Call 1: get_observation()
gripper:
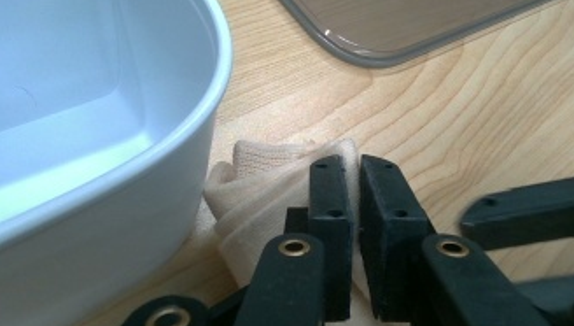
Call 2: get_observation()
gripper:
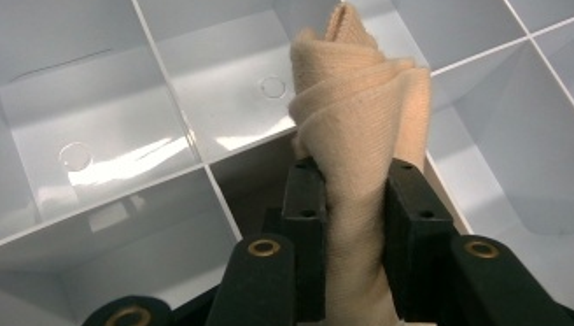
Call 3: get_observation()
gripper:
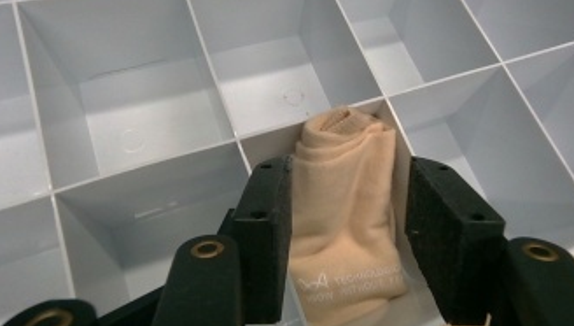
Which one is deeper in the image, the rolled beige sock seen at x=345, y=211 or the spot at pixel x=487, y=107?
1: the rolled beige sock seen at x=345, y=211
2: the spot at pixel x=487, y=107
2: the spot at pixel x=487, y=107
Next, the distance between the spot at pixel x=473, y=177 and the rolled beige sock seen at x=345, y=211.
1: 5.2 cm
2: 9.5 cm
2: 9.5 cm
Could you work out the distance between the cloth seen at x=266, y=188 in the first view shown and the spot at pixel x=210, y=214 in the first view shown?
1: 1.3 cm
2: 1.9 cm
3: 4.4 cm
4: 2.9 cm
3: 4.4 cm
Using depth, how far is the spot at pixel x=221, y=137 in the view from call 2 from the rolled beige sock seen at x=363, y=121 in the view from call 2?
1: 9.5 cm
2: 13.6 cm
1: 9.5 cm
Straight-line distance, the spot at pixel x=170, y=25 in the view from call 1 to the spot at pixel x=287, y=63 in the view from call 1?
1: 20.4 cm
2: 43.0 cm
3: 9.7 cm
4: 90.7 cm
3: 9.7 cm
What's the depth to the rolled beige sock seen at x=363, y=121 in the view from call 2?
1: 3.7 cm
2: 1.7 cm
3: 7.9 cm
3: 7.9 cm
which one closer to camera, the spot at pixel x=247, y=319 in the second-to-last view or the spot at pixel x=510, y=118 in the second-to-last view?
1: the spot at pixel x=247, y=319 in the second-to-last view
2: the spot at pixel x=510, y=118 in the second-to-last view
1: the spot at pixel x=247, y=319 in the second-to-last view
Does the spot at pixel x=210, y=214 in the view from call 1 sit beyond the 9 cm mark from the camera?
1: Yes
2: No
1: Yes
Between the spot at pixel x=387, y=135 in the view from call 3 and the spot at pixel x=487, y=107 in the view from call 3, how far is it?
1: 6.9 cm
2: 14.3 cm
1: 6.9 cm
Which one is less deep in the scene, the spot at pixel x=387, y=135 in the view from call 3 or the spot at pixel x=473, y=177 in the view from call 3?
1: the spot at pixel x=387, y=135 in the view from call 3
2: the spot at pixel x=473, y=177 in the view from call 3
1: the spot at pixel x=387, y=135 in the view from call 3
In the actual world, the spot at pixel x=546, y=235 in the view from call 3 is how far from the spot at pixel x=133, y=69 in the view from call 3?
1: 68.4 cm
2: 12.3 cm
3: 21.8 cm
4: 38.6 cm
3: 21.8 cm
